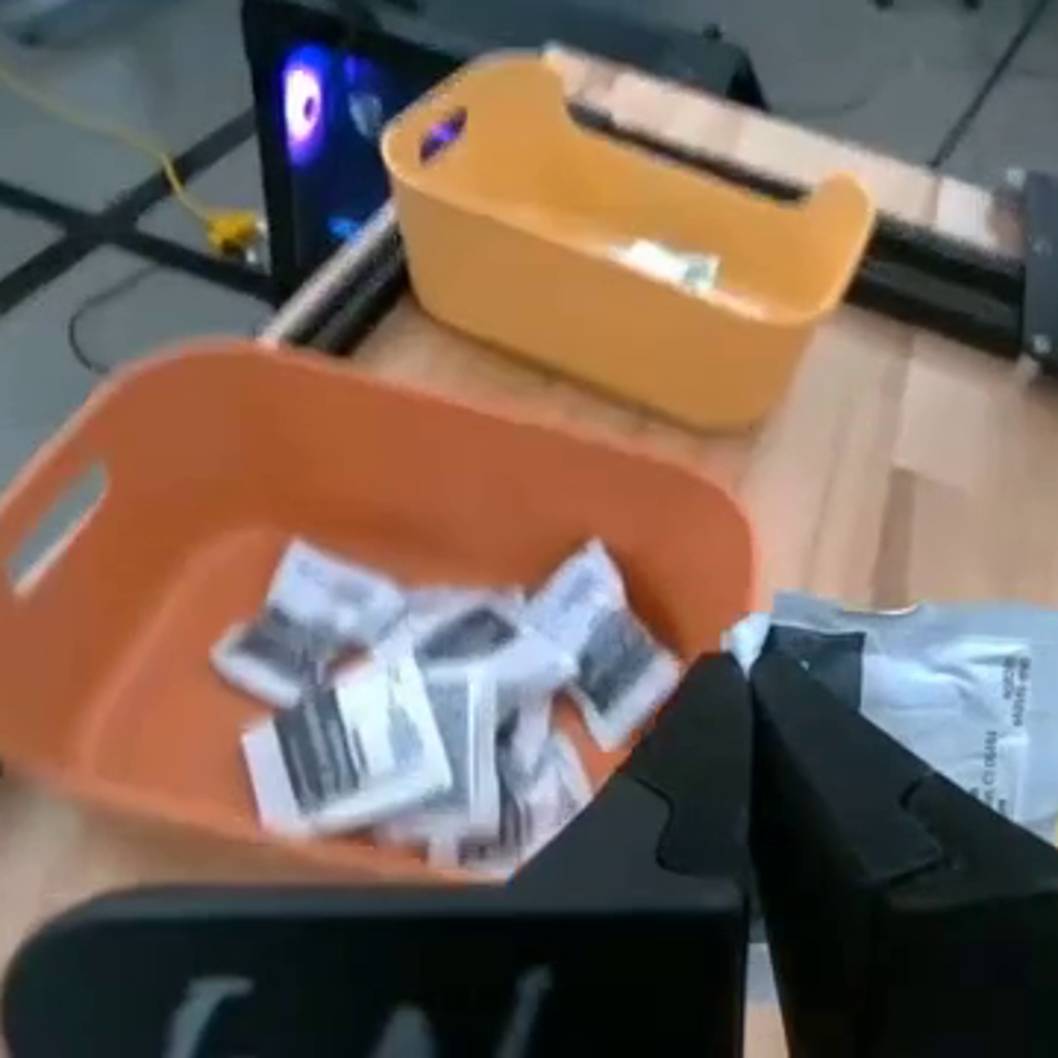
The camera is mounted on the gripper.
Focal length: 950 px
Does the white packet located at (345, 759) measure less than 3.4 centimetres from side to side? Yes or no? no
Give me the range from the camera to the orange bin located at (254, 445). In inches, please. 12.7 inches
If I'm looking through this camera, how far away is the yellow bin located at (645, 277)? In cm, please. 37.8 centimetres
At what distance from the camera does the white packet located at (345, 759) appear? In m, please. 0.282 metres
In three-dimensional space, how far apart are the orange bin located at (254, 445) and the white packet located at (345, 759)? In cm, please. 11.5 centimetres
